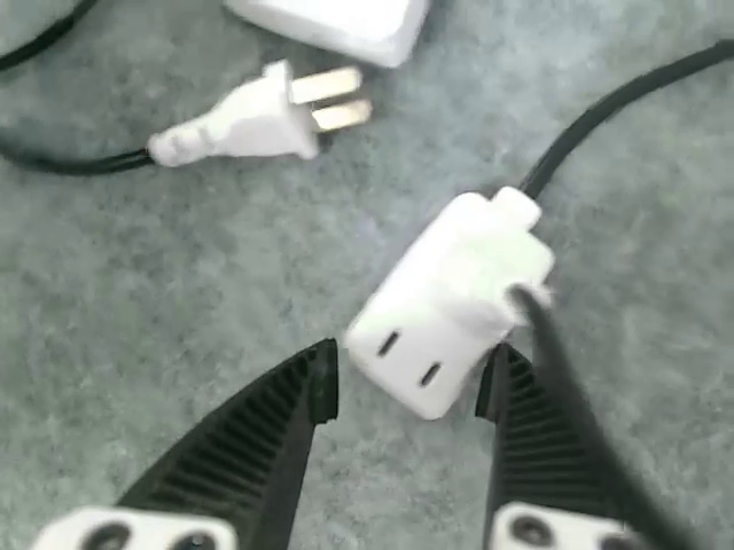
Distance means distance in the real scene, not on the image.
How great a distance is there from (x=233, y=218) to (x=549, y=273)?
0.279 feet

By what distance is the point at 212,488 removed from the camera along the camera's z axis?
0.08 metres

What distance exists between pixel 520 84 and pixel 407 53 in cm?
3.1

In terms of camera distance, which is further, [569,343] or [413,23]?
[569,343]

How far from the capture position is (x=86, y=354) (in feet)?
0.47

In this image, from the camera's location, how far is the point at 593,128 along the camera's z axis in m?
0.13

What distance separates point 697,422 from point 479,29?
0.385ft

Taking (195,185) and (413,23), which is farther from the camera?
(195,185)

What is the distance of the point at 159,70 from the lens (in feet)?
0.45

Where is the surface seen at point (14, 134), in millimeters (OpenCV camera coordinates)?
(-98, -38, 138)

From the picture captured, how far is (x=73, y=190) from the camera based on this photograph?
5.48 inches

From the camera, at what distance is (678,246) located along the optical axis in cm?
13.4

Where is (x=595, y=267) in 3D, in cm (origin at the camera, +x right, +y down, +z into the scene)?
(5.7, -0.2, 13.5)

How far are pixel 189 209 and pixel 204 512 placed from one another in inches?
3.32

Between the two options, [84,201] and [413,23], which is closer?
[413,23]

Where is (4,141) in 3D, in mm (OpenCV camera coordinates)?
(-101, -36, 139)

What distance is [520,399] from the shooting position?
0.10 meters

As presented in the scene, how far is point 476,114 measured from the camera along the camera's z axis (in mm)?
133

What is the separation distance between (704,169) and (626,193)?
20mm

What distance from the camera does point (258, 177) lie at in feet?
0.45

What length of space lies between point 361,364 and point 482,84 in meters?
0.08
